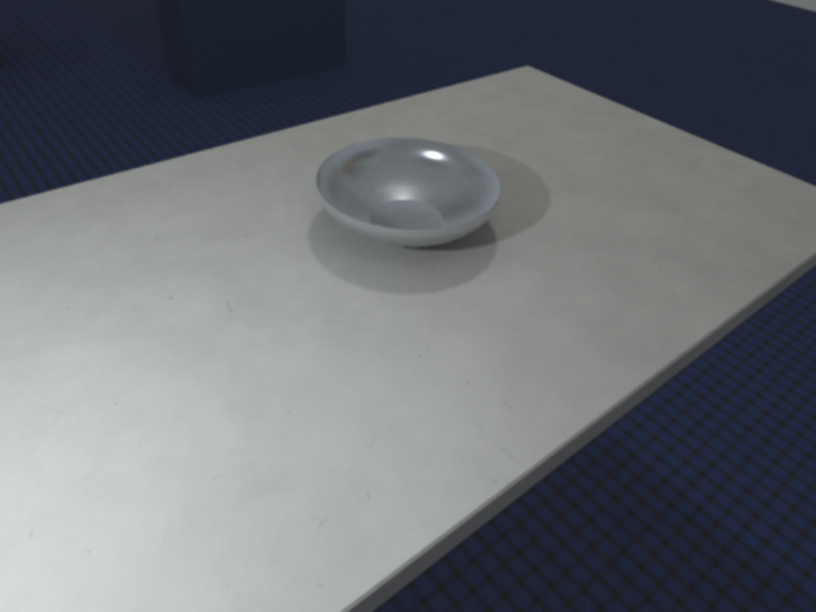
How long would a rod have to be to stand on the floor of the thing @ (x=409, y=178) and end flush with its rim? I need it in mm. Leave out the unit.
50
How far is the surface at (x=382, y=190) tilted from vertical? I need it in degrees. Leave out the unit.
66
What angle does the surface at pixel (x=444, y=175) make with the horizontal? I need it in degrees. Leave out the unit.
37
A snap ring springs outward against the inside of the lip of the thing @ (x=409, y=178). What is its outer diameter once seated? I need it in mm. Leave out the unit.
194
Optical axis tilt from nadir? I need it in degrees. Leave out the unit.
49
